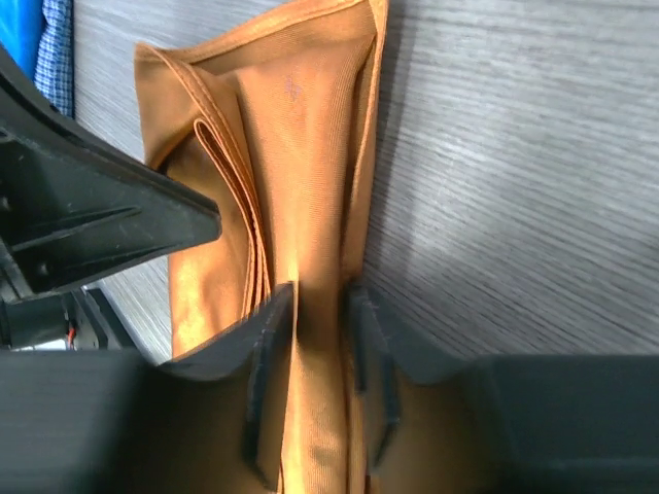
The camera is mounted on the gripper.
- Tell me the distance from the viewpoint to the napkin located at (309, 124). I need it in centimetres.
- 14.4 cm
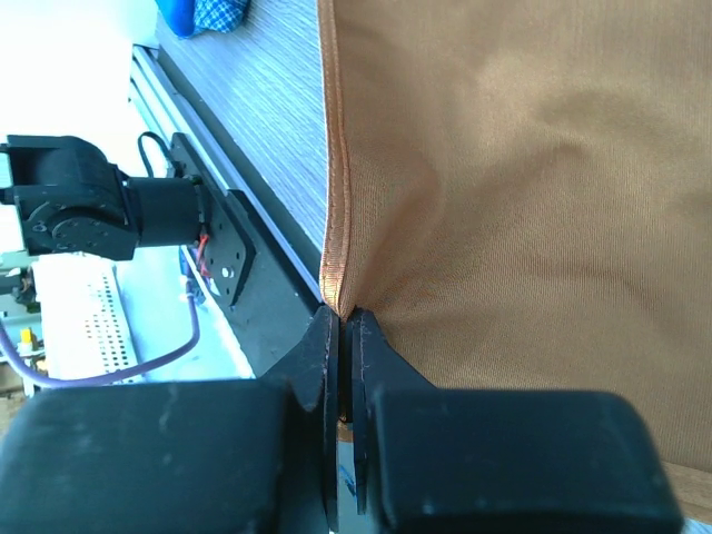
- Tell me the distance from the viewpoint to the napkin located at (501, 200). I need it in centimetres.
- 16.8 cm
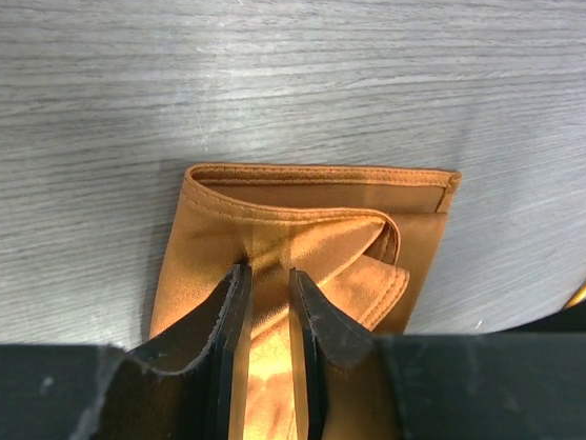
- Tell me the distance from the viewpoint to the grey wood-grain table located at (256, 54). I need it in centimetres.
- 12.8 cm
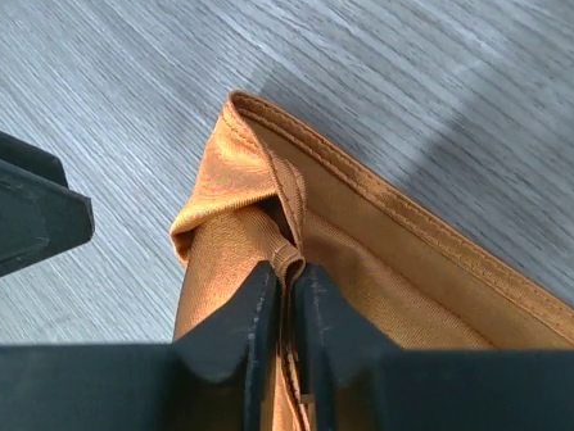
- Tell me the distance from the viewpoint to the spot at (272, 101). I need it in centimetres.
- 16.8 cm
